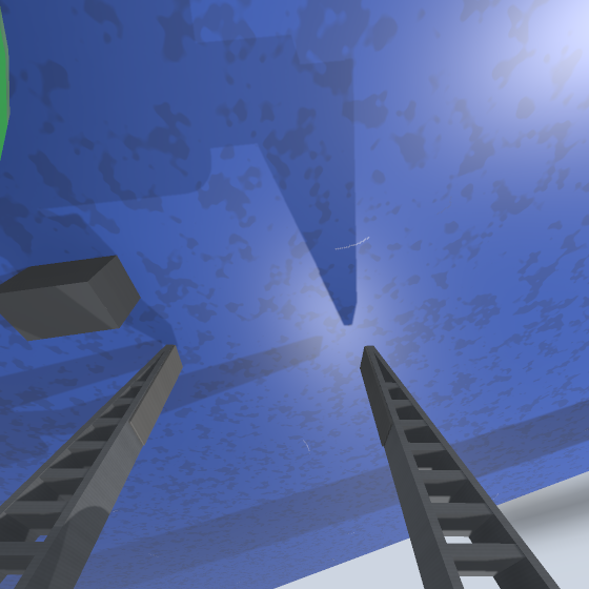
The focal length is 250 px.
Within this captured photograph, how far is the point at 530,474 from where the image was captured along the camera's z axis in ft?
0.907

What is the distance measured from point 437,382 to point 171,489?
22.2 cm

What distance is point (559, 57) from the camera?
6.9 centimetres

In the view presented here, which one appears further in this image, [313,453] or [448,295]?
[313,453]

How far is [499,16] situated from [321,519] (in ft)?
1.327

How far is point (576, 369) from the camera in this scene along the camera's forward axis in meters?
0.162

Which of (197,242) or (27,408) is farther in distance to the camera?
(27,408)

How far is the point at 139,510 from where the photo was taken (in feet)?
0.733

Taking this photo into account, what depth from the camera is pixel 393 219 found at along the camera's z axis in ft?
0.300

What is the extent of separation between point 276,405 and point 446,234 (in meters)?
0.127

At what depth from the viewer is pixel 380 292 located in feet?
0.362

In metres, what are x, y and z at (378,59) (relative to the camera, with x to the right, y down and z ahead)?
(0.022, -0.062, 0.066)

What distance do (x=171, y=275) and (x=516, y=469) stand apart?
378 millimetres

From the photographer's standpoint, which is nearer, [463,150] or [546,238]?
[463,150]

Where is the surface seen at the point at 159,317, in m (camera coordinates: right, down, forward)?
(-0.057, 0.010, 0.106)

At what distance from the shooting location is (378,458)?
8.27 inches

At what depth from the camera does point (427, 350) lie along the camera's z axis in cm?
13.6
